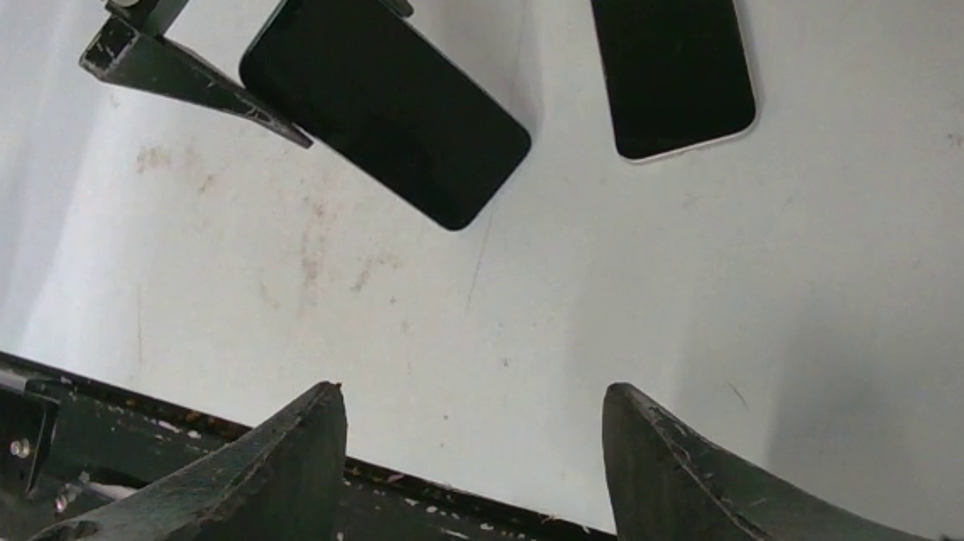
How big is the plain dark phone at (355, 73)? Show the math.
Actual size ≈ 14.2 cm
Endpoints: (276, 14), (502, 184)
Apparent size = √((502 - 276)² + (184 - 14)²) = 283 px
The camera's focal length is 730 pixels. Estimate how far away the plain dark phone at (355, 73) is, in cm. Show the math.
Distance from the camera = focal length · actual size / apparent size = 730 · 14.2 / 283 = 36.6 cm
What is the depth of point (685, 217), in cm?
36.2
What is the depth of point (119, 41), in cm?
24.1
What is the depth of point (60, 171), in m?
0.568
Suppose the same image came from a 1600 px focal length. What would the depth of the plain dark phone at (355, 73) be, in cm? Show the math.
Distance from the camera = focal length · actual size / apparent size = 1600 · 14.2 / 283 = 80.3 cm
